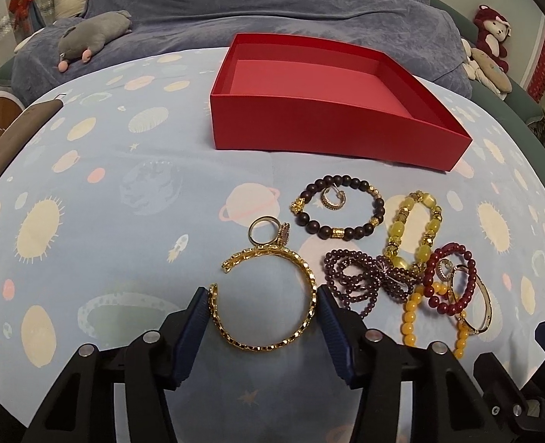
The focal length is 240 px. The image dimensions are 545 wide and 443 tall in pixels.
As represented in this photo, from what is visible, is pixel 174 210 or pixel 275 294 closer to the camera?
pixel 275 294

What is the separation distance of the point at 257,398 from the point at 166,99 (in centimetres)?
29.7

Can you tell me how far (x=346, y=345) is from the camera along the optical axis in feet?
0.239

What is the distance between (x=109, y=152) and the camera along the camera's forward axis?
0.179 meters

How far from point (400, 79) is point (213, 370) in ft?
1.282

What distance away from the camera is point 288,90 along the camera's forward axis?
250 mm

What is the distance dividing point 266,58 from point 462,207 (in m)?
0.334

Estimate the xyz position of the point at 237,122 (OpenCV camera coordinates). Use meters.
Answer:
(-0.024, -0.071, 0.158)

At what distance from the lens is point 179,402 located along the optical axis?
8.8 centimetres

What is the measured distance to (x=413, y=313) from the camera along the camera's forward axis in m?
0.118

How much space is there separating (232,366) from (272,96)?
0.162 metres

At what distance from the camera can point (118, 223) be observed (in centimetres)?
14.1

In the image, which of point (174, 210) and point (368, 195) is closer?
point (174, 210)

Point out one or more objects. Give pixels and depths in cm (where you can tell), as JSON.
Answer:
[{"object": "red box", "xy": [330, 133], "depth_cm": 16.8}, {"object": "space-print cloth", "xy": [107, 217], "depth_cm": 14.3}, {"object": "gold chain bangle", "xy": [272, 298]}]

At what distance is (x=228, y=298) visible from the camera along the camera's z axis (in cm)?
12.2

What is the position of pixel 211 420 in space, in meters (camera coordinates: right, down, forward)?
(-0.029, 0.100, 0.084)

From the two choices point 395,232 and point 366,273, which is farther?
point 395,232

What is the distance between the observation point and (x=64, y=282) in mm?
112
